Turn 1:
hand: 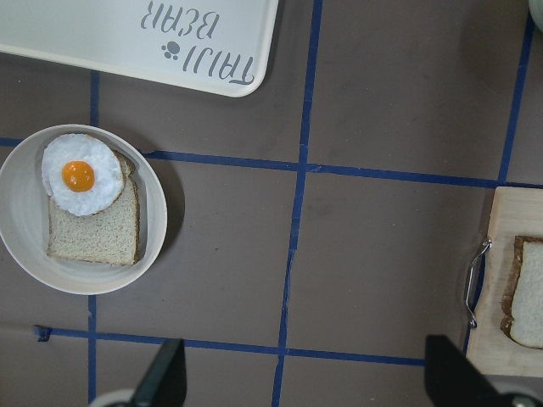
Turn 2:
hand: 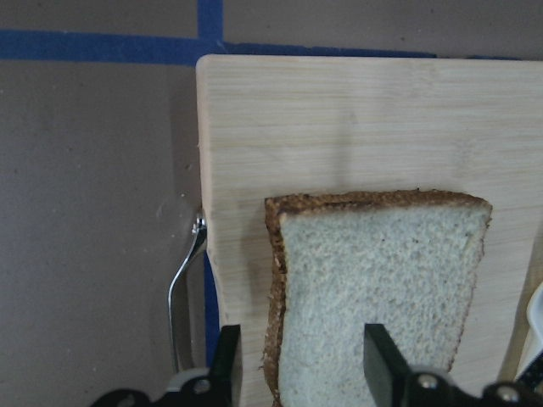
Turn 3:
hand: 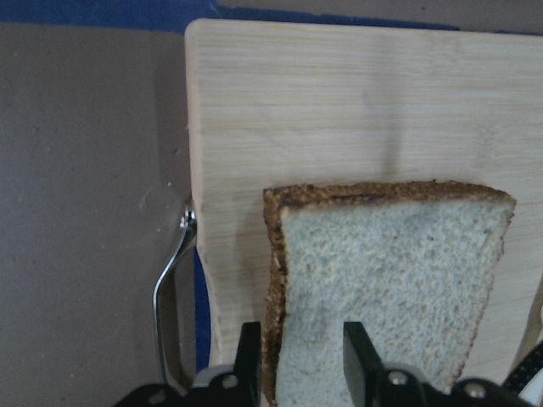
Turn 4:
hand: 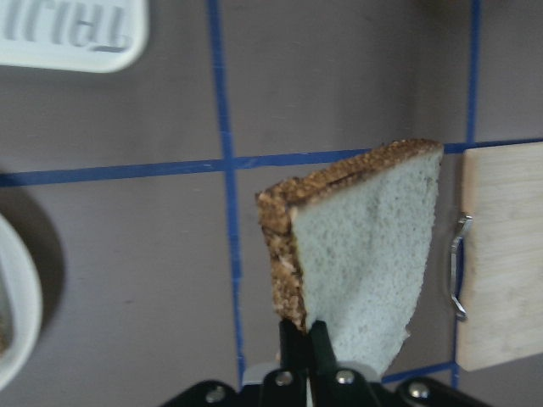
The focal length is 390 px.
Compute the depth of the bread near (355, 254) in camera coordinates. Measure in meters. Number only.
0.164
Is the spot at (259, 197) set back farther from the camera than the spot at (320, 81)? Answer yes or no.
No
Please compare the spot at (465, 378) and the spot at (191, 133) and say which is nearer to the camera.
spot at (191, 133)
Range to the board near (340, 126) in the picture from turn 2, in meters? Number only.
0.165
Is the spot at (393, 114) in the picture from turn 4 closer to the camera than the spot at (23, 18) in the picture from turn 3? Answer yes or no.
No
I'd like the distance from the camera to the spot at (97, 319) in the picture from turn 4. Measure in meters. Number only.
0.328
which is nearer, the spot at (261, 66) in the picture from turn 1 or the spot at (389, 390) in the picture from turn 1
spot at (261, 66) in the picture from turn 1
